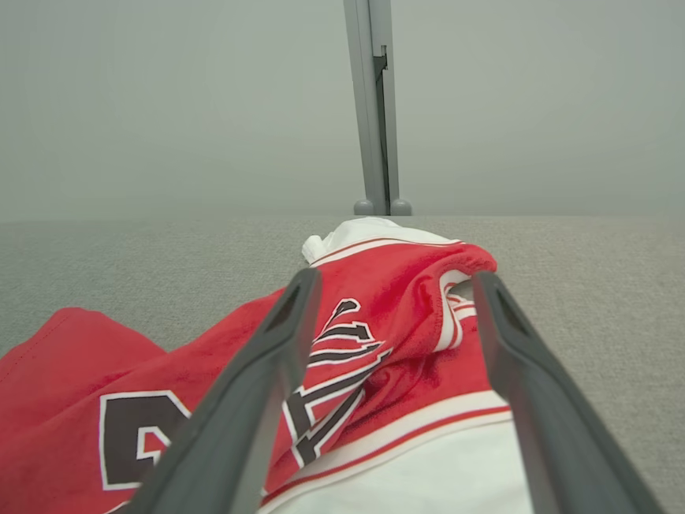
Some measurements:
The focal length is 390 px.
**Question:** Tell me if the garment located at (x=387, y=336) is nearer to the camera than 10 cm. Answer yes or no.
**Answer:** no

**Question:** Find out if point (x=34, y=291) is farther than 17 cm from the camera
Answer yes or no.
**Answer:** yes

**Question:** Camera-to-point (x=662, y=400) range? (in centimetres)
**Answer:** 19 cm

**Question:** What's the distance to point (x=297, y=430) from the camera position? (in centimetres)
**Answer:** 17 cm

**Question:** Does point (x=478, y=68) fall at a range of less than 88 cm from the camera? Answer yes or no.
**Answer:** yes

